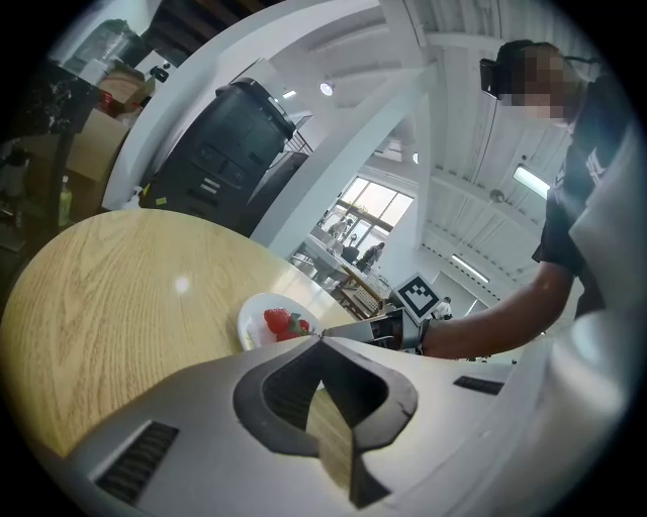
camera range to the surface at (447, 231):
3.0 m
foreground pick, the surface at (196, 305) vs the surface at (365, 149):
the surface at (196, 305)
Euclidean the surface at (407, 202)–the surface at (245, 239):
5.5 m
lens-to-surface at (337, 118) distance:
4.1 m
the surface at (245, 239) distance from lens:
0.4 m
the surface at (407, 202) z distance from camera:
4.6 m
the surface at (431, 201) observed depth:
2.5 m
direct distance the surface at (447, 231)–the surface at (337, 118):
5.0 m
